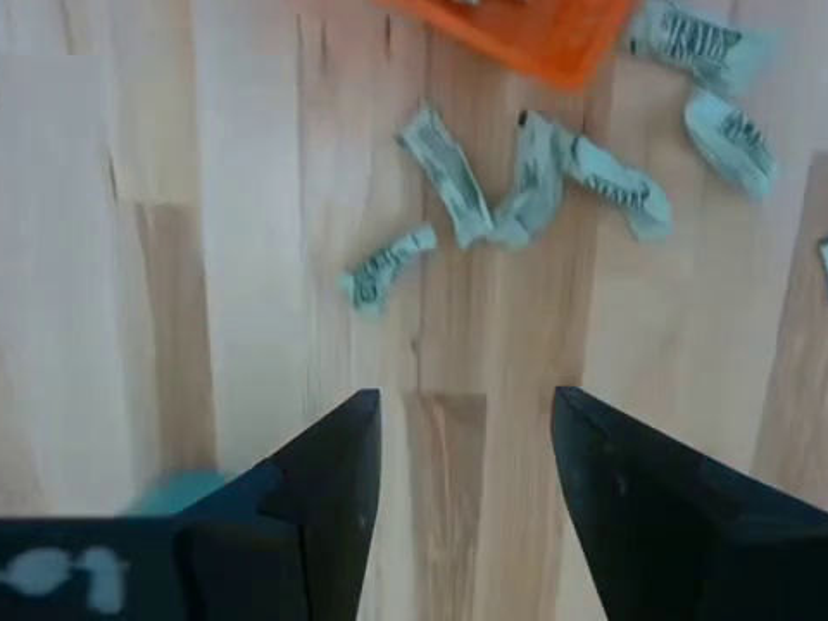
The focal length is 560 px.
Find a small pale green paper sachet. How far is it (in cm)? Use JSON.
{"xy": [426, 140], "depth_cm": 23.0}
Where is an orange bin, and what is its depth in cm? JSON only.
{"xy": [549, 37], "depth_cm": 21.9}
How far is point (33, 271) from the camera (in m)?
0.256
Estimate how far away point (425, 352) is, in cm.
26.1
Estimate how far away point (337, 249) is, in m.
0.250
